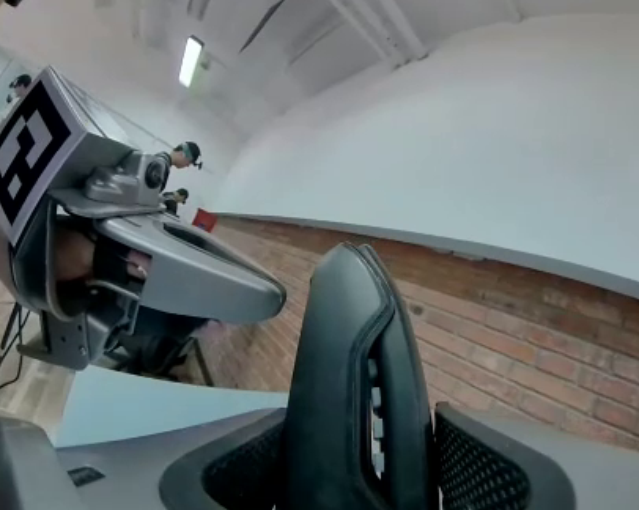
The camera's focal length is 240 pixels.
distance from camera to the spot at pixel 383,110 (m):
1.281
the spot at pixel 340,200 depth estimate (m):
1.131
measured depth of the spot at pixel 213,353 (m):
1.866
front-most of the spot at pixel 238,460, the spot at pixel 529,232:
spot at pixel 238,460
